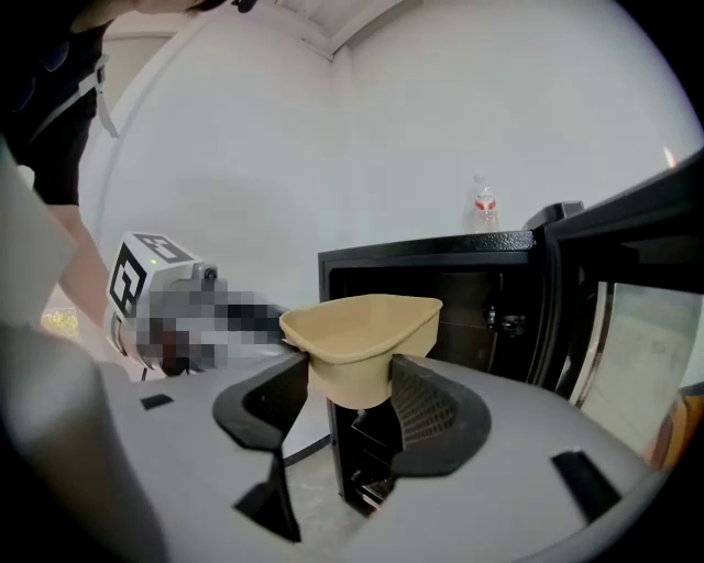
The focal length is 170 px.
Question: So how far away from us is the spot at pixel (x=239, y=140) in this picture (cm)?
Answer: approx. 45.0 centimeters

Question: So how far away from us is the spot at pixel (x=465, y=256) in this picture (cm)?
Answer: approx. 16.1 centimeters

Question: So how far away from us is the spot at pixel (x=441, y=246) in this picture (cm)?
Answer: approx. 17.8 centimeters

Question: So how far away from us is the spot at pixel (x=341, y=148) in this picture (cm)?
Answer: approx. 69.7 centimeters

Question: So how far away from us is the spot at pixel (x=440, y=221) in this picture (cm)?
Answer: approx. 47.9 centimeters

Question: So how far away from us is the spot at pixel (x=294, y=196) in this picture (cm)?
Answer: approx. 62.6 centimeters

